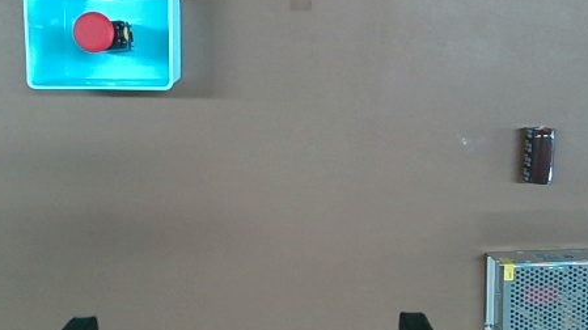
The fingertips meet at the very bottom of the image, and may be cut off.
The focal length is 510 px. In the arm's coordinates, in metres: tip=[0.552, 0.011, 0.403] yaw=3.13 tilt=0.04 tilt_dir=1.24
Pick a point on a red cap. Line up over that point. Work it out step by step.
Red cap: at (92, 28)
Where the gripper would land: (280, 144)
Gap right in the image ≈ -0.174 m
Gap up in the image ≈ 0.126 m
Image right, in the arm's axes = (cos(yaw), sin(yaw)) = (cos(3.13), sin(3.13)) = (-1.000, 0.012)
Image up, in the arm's axes = (-sin(yaw), cos(yaw)) = (-0.012, -1.000)
Move = gap right * image right + gap up * image up = -0.174 * (-1.000, 0.012) + 0.126 * (-0.012, -1.000) = (0.172, -0.128) m
Goal = tip + move = (0.552, 0.011) + (0.172, -0.128) = (0.724, -0.117) m
Length of the move = sqrt(0.172^2 + (-0.128)^2) = 0.214 m
Already lined up (within 0.02 m)? 0.214 >= 0.02, so no
